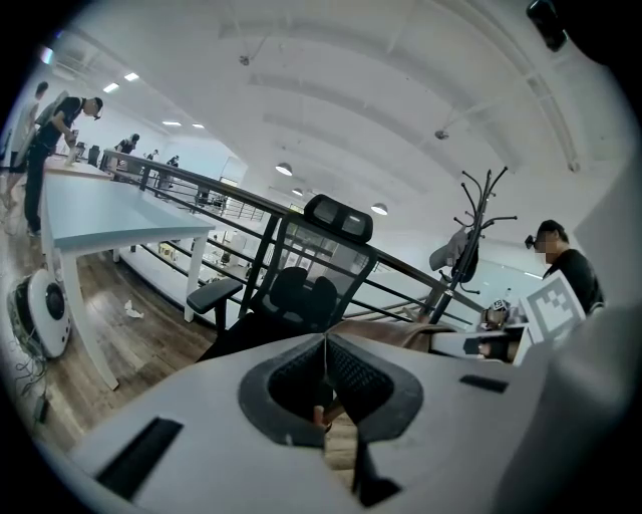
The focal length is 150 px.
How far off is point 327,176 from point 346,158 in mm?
966

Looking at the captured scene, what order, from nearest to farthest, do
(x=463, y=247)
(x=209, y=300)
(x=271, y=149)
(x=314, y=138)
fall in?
(x=209, y=300)
(x=463, y=247)
(x=314, y=138)
(x=271, y=149)

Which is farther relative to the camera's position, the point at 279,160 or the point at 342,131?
the point at 279,160

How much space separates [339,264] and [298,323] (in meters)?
0.36

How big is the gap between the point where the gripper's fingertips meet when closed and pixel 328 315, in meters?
0.64

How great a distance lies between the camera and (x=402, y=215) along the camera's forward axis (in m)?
4.42

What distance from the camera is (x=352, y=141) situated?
3.18 metres

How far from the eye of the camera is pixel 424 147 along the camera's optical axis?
2.33m

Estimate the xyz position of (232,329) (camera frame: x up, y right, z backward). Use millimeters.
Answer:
(-306, -378, -543)

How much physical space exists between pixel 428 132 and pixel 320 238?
3.19 meters

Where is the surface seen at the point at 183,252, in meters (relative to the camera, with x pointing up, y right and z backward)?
(0.035, -1.095, -0.942)

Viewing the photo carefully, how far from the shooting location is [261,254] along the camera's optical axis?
93.9 centimetres

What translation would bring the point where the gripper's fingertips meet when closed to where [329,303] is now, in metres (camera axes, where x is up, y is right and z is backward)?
(-0.174, 0.026, -0.604)

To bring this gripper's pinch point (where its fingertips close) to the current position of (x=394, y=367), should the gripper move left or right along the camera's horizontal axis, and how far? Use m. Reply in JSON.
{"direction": "right", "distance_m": 0.027}

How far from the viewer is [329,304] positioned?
2.339 feet

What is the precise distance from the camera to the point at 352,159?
377.2 centimetres

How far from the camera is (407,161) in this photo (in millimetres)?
2946

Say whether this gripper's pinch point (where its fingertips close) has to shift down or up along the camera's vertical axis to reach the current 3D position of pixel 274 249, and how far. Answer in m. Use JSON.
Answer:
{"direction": "up", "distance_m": 0.090}

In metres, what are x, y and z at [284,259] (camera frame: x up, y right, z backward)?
(-0.013, -0.184, -0.719)

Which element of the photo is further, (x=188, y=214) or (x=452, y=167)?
(x=452, y=167)

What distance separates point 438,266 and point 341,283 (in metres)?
0.53

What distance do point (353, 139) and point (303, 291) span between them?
3970 mm

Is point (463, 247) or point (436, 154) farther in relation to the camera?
point (436, 154)

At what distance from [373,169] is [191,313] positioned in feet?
15.49

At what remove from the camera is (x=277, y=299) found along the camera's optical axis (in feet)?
2.32

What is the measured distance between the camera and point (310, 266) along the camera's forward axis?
2.382 ft

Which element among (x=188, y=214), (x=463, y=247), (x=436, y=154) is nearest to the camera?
(x=463, y=247)
